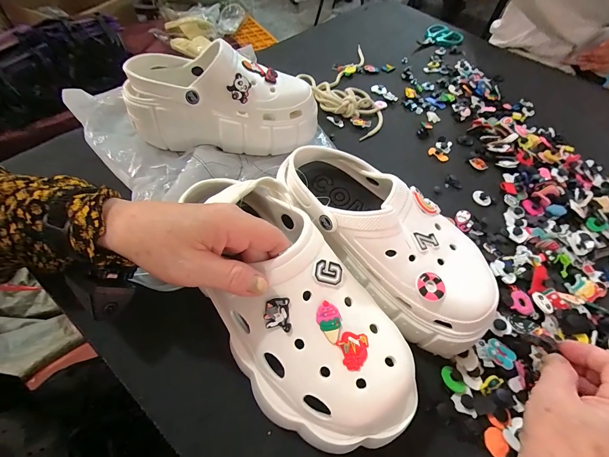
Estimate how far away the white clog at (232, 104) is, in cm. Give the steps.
Edge pixels: (122, 92), (316, 101)
True span ≈ 26.6 cm
Span in the image = √((316 - 122)² + (101 - 92)²) = 194 px
Focal length ≈ 300 px
Distance from the camera = focal length · true span / span in the image = 300 · 26.6 / 194 = 41.1 cm
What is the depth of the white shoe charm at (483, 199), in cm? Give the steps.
Edge pixels: (472, 198), (491, 198)
True span ≈ 2.7 cm
Span in the image = 491 - 472 = 19 px
Distance from the camera = focal length · true span / span in the image = 300 · 2.7 / 19 = 42.6 cm
